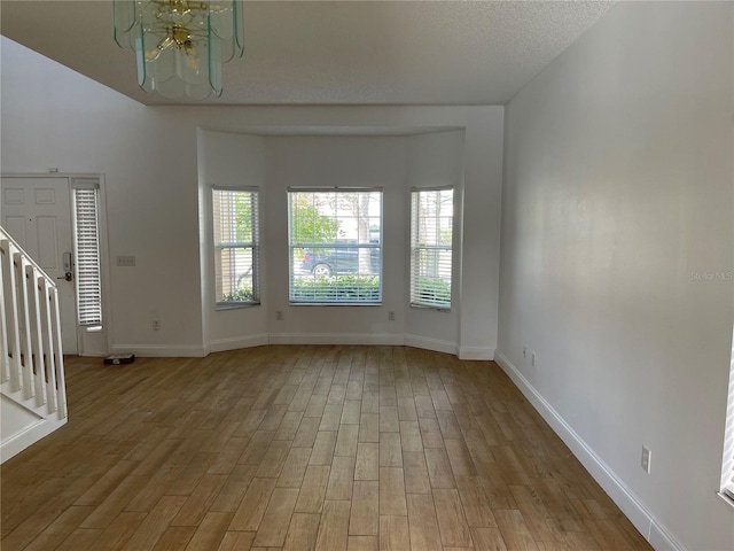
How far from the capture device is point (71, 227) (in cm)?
515

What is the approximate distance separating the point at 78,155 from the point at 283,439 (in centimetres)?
401

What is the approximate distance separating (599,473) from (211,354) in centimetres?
418

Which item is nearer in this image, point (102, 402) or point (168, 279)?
point (102, 402)

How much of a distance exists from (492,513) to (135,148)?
4.92 metres

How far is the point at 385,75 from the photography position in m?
3.88

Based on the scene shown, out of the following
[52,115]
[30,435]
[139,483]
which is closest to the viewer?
[139,483]

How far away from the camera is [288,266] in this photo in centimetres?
579

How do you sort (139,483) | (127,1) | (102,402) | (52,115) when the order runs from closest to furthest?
(127,1) < (139,483) < (102,402) < (52,115)

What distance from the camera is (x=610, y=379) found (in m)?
2.59

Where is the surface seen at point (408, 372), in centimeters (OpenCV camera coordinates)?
(43, 100, 477)

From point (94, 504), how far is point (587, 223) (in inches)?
130

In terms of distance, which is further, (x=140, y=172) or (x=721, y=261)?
(x=140, y=172)

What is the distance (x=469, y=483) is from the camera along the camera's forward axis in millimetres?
2705

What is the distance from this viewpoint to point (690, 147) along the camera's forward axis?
6.32 feet

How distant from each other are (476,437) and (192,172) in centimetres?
397

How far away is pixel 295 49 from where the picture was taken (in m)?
3.34

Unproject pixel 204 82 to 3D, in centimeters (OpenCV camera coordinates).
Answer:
(-70, -83, 199)

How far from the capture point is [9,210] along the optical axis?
203 inches

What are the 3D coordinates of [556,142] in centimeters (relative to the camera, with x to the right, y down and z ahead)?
(141, -98, 342)

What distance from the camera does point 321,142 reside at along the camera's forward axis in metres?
5.61

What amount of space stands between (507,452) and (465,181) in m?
2.93

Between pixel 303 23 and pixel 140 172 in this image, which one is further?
pixel 140 172
